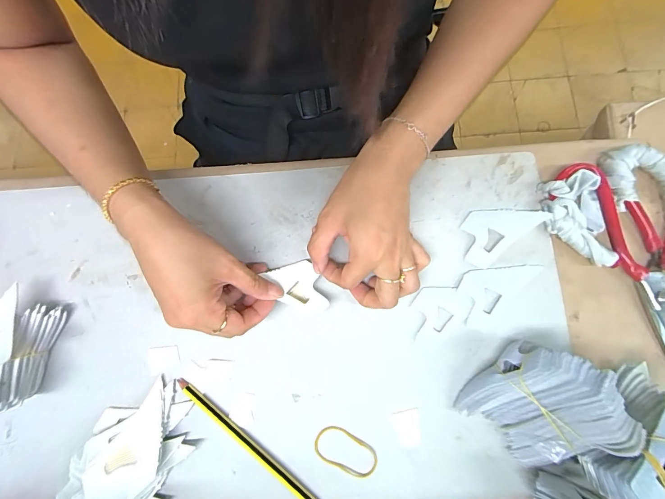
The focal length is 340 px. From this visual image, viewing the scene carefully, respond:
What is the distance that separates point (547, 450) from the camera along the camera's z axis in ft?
0.849

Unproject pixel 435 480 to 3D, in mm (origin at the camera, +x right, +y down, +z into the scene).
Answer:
(85, 189, 278)

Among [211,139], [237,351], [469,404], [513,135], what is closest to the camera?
[469,404]

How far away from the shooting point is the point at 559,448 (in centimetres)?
25.5

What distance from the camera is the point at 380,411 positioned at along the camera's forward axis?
0.966 ft

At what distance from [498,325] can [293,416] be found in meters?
0.198

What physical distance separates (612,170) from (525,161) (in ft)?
0.234

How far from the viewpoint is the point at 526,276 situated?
312 millimetres

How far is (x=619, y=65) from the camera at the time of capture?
46.43 inches

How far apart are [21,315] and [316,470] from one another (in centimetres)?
29.2

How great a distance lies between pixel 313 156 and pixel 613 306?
0.312 meters

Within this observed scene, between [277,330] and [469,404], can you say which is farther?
[277,330]

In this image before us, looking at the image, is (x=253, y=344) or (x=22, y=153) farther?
(x=22, y=153)

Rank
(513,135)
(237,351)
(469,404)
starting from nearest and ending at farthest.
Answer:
(469,404) → (237,351) → (513,135)

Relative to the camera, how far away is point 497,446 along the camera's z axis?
28.4 centimetres

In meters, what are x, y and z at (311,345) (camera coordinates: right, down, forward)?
(-0.020, 0.089, 0.315)

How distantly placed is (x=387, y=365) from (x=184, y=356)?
0.185 meters

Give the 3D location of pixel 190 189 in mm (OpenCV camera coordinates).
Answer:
(-143, -60, 344)

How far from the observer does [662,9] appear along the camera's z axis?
122.3cm

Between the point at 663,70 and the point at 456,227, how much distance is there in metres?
1.417

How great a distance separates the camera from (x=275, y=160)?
353 millimetres

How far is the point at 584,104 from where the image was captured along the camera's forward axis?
1.143m
